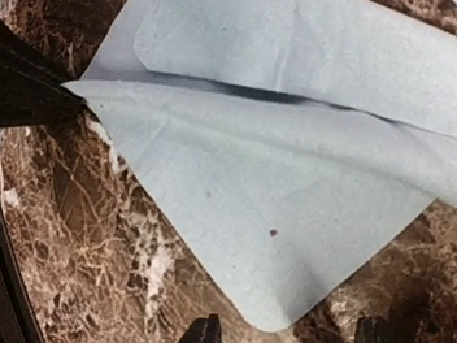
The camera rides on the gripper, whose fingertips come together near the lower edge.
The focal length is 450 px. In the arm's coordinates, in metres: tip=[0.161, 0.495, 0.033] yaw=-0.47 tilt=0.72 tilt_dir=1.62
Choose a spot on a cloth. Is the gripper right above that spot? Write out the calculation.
Cloth: pixel (291, 117)
Going straight down, the gripper lands at: (319, 313)
Error right in the image ≈ -0.005 m
Error up in the image ≈ 0.054 m
Image right, in the arm's axes = (cos(yaw), sin(yaw)) = (cos(-0.47), sin(-0.47)) = (0.892, -0.453)
Image up, in the arm's axes = (-sin(yaw), cos(yaw)) = (0.453, 0.892)
Move = error right × image right + error up × image up = -0.005 × (0.892, -0.453) + 0.054 × (0.453, 0.892) = (0.020, 0.050) m
Goal = tip + move = (0.161, 0.495) + (0.020, 0.050) = (0.181, 0.545) m
Distance to move = √(0.020² + 0.050²) = 0.054 m
Lined up (within 0.02 m)? 0.054 ≥ 0.02, so no
